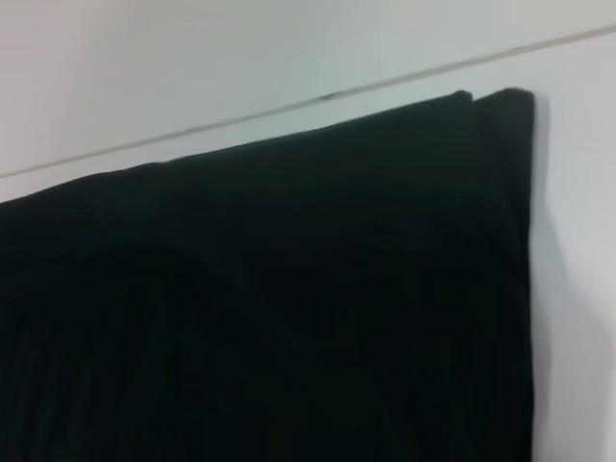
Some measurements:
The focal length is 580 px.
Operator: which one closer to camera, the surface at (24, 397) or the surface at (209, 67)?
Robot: the surface at (24, 397)
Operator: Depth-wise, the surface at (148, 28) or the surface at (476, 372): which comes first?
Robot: the surface at (476, 372)
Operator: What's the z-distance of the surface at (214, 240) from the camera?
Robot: ~13.5 inches
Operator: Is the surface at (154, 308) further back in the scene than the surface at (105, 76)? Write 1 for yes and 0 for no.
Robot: 0
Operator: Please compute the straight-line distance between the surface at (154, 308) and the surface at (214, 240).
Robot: ~2.0 inches
